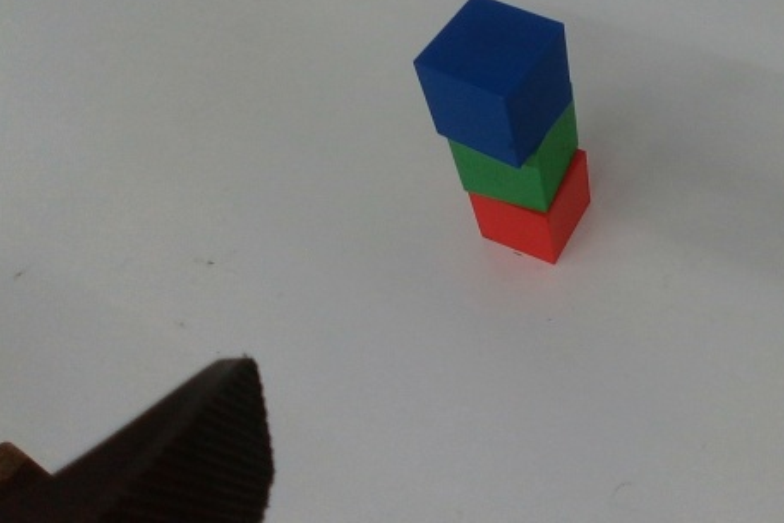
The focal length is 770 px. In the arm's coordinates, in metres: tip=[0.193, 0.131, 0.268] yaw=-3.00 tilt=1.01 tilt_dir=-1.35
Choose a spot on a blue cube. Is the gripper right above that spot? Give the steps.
Blue cube: pixel (491, 62)
Spot straight below the gripper: below the image
Offset right in the image ~ -0.028 m
Offset up in the image ~ 0.221 m
Image right, in the arm's axes = (cos(yaw), sin(yaw)) = (cos(-3.00), sin(-3.00)) = (-0.990, -0.141)
Image up, in the arm's axes = (-sin(yaw), cos(yaw)) = (0.141, -0.990)
Move = offset right * image right + offset up * image up = -0.028 * (-0.990, -0.141) + 0.221 * (0.141, -0.990) = (0.059, -0.215) m
New position = tip + move = (0.193, 0.131) + (0.059, -0.215) = (0.252, -0.084) m
Length of the move = sqrt(0.059**2 + (-0.215)**2) = 0.223 m
Lined up (within 0.02 m)? 0.223 >= 0.02, so no
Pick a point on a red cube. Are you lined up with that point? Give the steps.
Red cube: pixel (532, 232)
Spot straight below the gripper: below the image
Offset right in the image ~ -0.020 m
Offset up in the image ~ 0.207 m
Image right, in the arm's axes = (cos(yaw), sin(yaw)) = (cos(-3.00), sin(-3.00)) = (-0.990, -0.141)
Image up, in the arm's axes = (-sin(yaw), cos(yaw)) = (0.141, -0.990)
Move = offset right * image right + offset up * image up = -0.020 * (-0.990, -0.141) + 0.207 * (0.141, -0.990) = (0.049, -0.202) m
New position = tip + move = (0.193, 0.131) + (0.049, -0.202) = (0.242, -0.071) m
Length of the move = sqrt(0.049**2 + (-0.202)**2) = 0.208 m
Lined up (within 0.02 m)? 0.208 >= 0.02, so no
